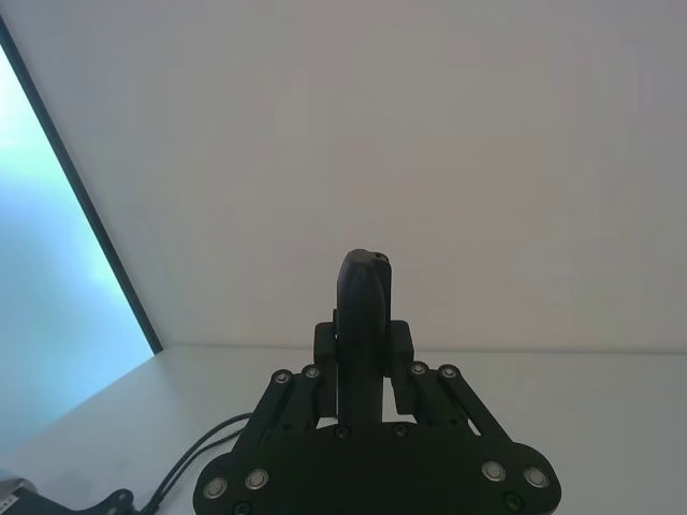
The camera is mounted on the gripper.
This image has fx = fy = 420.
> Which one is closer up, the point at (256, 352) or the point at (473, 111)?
the point at (473, 111)
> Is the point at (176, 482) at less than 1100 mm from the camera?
yes
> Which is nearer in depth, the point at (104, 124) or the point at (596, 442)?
It's the point at (596, 442).
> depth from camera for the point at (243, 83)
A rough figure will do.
Looks like 543 mm.
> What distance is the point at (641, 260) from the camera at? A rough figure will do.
Somewhere near 423 mm.
